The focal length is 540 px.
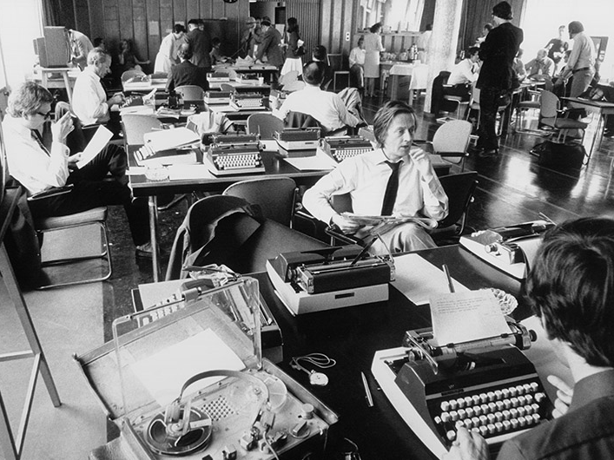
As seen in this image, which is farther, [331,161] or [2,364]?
[331,161]

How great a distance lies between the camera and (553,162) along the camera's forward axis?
23.7 feet

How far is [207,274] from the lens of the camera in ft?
5.78

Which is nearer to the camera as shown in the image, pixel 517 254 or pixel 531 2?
pixel 517 254

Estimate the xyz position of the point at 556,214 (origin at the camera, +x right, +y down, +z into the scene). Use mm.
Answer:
(2420, -148, 5303)

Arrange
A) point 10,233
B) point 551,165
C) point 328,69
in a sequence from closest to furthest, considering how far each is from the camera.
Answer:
point 10,233 → point 551,165 → point 328,69

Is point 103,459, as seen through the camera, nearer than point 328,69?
Yes

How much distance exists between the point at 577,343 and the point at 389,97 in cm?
1165

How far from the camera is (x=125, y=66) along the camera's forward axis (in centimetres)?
1227

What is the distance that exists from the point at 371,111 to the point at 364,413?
969cm

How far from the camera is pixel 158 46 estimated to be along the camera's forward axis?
12772 mm

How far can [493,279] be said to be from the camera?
2.09 m

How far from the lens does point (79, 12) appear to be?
1192 cm

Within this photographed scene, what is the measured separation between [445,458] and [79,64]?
395 inches

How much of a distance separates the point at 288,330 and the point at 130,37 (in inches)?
493

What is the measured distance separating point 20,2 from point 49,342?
27.2ft

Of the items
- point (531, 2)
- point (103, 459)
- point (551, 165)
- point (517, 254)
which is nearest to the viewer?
point (103, 459)

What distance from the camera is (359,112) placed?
592 centimetres

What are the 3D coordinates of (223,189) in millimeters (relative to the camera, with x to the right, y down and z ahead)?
(-524, -254, 3372)

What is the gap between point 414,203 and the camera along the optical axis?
3.05m

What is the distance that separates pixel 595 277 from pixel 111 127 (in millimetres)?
6581

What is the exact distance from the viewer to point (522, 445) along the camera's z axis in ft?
3.10

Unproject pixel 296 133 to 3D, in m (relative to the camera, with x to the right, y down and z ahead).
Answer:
(-0.08, -0.72, 3.99)
